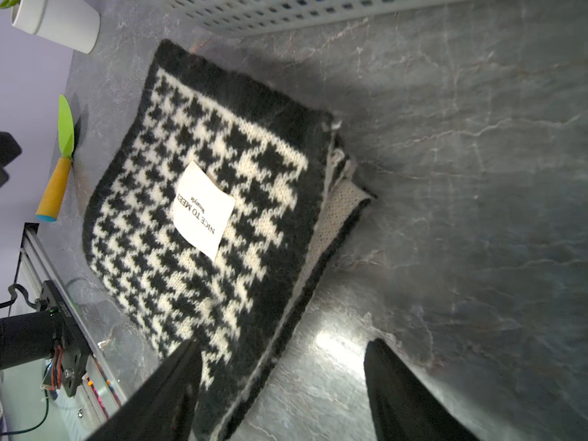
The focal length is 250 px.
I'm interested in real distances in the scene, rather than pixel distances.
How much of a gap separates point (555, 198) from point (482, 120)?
4.1cm

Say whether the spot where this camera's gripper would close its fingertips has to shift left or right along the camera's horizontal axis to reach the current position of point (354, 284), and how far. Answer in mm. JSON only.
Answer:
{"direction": "right", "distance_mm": 39}

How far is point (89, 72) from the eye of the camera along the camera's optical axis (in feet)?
1.24

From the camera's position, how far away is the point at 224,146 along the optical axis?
0.14 m

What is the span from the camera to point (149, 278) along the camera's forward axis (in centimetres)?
17.2

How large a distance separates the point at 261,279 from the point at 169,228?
0.09 m

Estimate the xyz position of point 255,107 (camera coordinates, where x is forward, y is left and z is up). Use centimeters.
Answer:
(13.0, 2.1, 5.6)

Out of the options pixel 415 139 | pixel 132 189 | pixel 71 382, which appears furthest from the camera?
pixel 71 382

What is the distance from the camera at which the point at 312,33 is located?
167 mm

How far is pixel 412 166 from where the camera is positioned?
0.13m

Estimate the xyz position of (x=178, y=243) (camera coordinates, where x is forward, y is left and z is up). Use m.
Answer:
(0.162, 0.078, -0.014)

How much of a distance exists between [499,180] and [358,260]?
2.79 inches

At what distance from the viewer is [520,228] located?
4.30 inches

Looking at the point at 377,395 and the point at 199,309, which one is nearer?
the point at 377,395

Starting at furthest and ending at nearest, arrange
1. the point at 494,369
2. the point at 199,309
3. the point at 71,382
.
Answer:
the point at 71,382, the point at 199,309, the point at 494,369

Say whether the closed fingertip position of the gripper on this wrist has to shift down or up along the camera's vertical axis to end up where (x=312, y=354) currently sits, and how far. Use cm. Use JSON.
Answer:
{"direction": "down", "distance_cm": 2.6}

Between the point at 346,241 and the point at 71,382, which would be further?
the point at 71,382

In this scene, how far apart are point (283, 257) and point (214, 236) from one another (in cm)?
5.0

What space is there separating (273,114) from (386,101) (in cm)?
6.4

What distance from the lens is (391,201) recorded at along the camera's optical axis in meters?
0.14

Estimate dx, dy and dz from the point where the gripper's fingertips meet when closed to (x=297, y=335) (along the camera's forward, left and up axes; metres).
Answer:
(0.061, -0.007, -0.018)

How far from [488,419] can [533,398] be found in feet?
0.06

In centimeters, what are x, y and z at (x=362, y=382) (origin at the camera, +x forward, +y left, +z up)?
(13.5, -3.6, -8.0)

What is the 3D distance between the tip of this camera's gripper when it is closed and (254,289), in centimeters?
3.6

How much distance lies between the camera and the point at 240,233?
132mm

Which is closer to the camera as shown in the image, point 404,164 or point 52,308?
point 404,164

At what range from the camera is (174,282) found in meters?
0.16
